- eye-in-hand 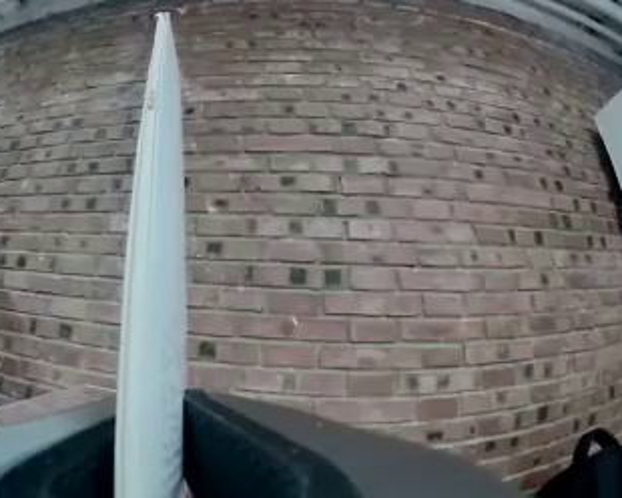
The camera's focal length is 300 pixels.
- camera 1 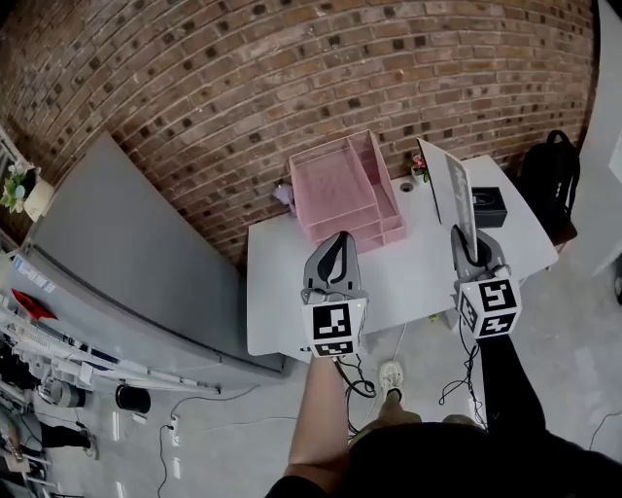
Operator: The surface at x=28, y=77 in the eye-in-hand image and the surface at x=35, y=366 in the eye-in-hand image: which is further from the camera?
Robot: That would be the surface at x=28, y=77 in the eye-in-hand image.
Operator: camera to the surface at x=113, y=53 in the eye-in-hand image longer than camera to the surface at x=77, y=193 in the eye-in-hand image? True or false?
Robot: True.
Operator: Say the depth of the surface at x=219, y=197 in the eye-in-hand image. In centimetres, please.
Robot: Its depth is about 72.5 cm.
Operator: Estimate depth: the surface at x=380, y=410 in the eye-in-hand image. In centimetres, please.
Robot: It's about 68.1 cm away.
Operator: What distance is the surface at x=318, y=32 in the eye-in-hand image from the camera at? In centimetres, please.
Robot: Roughly 95.8 cm from the viewpoint.
